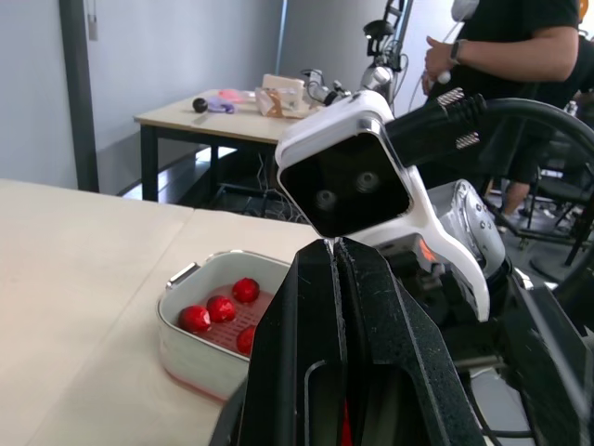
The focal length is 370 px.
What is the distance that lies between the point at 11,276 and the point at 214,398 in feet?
1.031

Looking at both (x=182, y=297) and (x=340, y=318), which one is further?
(x=182, y=297)

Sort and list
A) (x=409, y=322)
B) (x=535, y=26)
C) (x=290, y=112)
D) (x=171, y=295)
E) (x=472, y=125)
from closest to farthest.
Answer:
1. (x=409, y=322)
2. (x=472, y=125)
3. (x=171, y=295)
4. (x=535, y=26)
5. (x=290, y=112)

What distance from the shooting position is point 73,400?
0.310 meters

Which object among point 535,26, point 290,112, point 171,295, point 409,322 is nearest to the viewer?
point 409,322

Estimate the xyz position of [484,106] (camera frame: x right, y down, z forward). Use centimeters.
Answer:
(6.0, -3.8, 11.9)

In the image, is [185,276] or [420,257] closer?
[420,257]

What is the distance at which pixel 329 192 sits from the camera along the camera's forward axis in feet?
0.458

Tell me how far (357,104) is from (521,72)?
98.3 cm

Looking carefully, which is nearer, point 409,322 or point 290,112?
point 409,322

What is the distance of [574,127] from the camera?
12.1 centimetres

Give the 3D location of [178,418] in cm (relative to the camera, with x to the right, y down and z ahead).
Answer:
(-10.2, 16.4, 30.7)

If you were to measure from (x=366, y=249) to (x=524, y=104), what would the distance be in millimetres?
83

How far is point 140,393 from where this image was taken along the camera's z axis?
325 millimetres

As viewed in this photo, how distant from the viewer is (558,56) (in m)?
0.872

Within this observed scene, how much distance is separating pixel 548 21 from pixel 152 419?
3.694 feet

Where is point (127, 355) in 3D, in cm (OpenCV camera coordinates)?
(-17.0, 12.9, 35.9)

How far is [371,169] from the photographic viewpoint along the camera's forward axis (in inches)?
5.12

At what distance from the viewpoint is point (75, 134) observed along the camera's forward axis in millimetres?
1084

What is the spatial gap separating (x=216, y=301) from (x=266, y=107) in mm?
1296

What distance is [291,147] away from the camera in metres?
0.132

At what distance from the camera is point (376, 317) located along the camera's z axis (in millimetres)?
63

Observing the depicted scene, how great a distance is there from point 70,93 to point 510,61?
1183 millimetres
